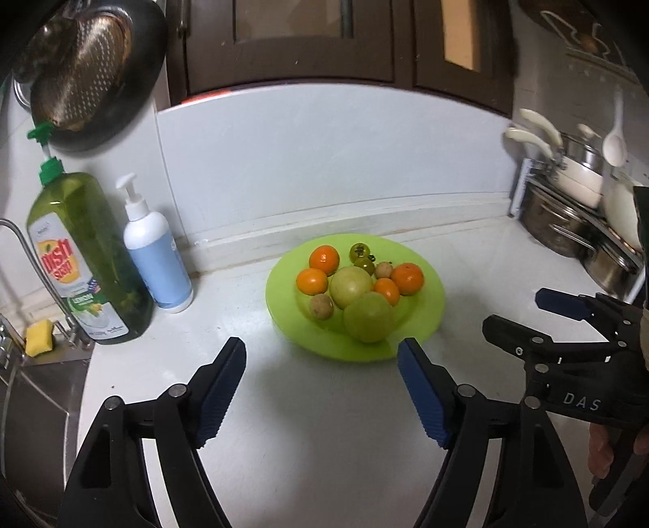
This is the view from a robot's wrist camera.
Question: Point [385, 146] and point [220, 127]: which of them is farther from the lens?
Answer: point [385, 146]

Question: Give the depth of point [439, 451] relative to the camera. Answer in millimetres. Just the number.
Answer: 159

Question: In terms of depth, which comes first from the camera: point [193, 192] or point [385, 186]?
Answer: point [193, 192]

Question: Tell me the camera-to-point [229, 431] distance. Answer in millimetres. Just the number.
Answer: 183

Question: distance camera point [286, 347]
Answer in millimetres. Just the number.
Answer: 257

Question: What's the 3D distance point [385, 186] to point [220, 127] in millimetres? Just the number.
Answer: 270

